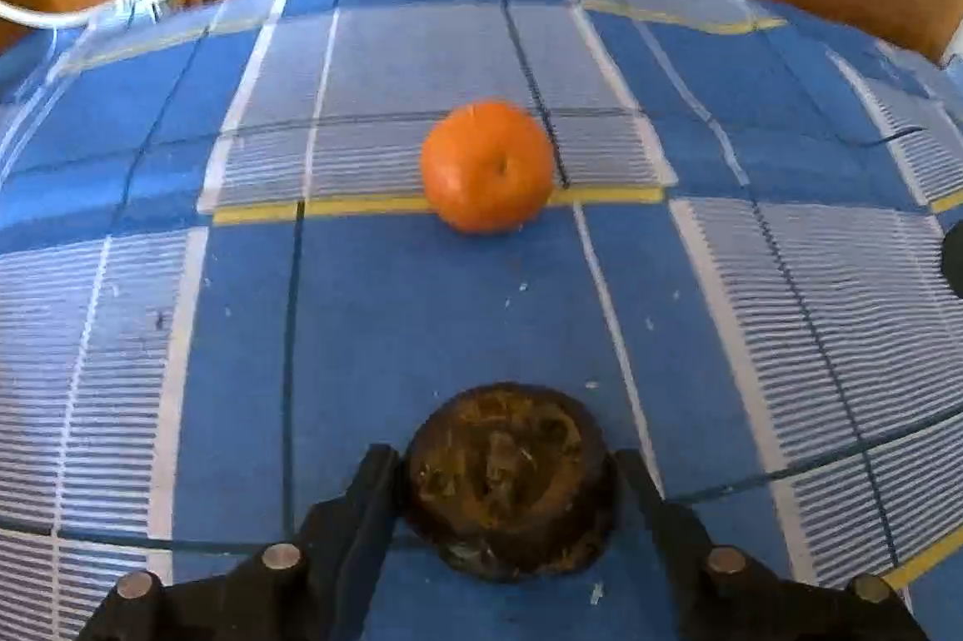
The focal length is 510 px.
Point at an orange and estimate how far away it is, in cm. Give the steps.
Pixel: (487, 166)
Opposite edges: (419, 167), (556, 167)
Apparent size = 556 - 419 = 137 px
True size ≈ 4.1 cm
Distance from the camera = focal length × true size / apparent size = 510 × 4.1 / 137 = 15.3 cm
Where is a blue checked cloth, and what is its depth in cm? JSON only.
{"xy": [798, 328], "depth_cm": 15.9}
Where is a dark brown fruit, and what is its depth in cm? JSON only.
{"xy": [511, 499], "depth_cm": 10.0}
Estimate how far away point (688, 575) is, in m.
0.072
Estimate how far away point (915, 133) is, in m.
0.212
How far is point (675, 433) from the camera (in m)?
0.137
